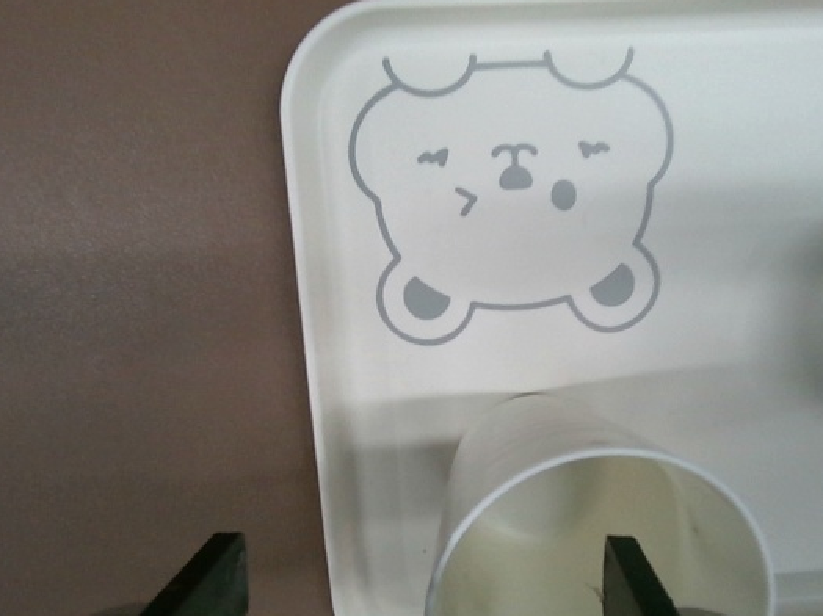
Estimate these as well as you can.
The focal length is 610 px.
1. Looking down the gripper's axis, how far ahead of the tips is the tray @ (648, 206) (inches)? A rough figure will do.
Approx. 2in
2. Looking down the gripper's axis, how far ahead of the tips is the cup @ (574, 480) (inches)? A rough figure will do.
Approx. 2in
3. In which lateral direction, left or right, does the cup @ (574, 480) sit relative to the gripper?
Right
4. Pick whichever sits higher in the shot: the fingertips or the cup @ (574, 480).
The cup @ (574, 480)
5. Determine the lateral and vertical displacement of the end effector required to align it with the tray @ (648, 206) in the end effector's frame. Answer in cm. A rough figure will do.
7cm to the right; 10cm up
